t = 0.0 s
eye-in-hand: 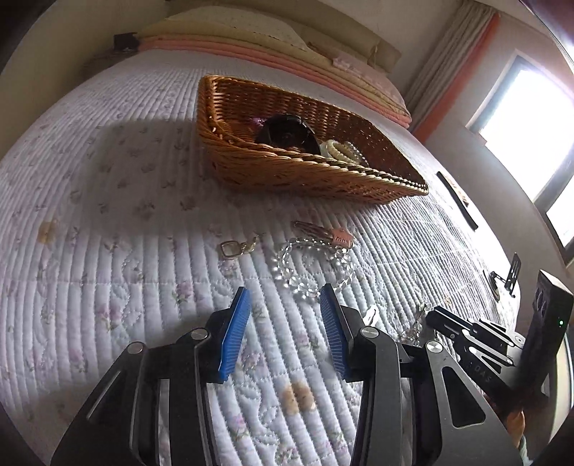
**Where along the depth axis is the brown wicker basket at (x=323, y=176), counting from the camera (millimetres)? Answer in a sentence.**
The camera depth at the brown wicker basket at (x=323, y=176) is 170 millimetres.

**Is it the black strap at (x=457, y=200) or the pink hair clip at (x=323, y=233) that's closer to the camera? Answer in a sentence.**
Weighing the black strap at (x=457, y=200) against the pink hair clip at (x=323, y=233) for camera distance, the nearer is the pink hair clip.

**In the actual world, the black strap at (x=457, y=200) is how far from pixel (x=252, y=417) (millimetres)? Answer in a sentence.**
In the real scene, the black strap at (x=457, y=200) and pixel (x=252, y=417) are separated by 855 millimetres, point to point.

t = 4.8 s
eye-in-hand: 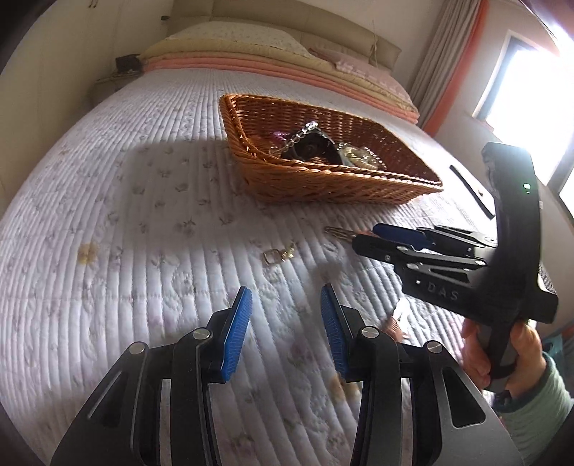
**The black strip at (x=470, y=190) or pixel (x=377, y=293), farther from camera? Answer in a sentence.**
Of the pair the black strip at (x=470, y=190) and pixel (x=377, y=293), the one farther out is the black strip at (x=470, y=190).

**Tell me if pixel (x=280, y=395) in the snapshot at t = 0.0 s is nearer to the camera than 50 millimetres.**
No.

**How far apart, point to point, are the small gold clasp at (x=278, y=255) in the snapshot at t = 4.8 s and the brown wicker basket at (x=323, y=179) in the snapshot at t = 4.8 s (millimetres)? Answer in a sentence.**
The distance separating the small gold clasp at (x=278, y=255) in the snapshot at t = 4.8 s and the brown wicker basket at (x=323, y=179) in the snapshot at t = 4.8 s is roughly 69 millimetres.

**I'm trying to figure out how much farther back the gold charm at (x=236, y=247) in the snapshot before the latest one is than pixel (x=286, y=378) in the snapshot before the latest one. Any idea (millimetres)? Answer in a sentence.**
Depth-wise, the gold charm at (x=236, y=247) in the snapshot before the latest one exceeds pixel (x=286, y=378) in the snapshot before the latest one by 44 millimetres.

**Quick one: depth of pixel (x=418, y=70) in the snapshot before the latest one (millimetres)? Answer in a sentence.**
Pixel (x=418, y=70) in the snapshot before the latest one appears at a camera distance of 1504 millimetres.

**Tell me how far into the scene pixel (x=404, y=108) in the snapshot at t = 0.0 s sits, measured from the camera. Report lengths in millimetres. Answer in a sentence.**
Pixel (x=404, y=108) in the snapshot at t = 0.0 s lies at roughly 1213 millimetres from the camera.

